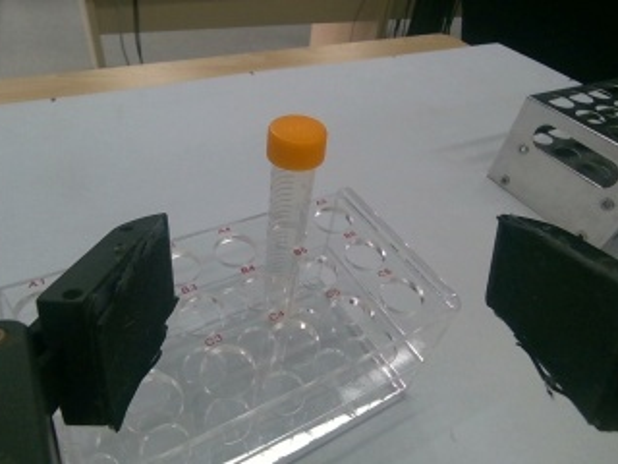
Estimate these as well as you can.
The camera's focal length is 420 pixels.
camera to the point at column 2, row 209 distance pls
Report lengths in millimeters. 264mm
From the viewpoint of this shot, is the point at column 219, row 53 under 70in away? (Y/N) N
